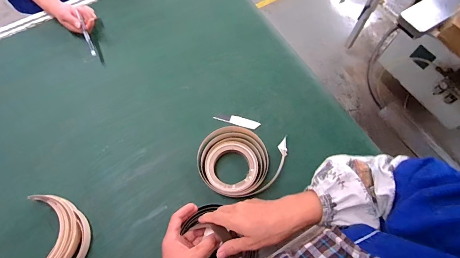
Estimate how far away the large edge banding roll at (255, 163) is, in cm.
56.4
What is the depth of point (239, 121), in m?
0.608
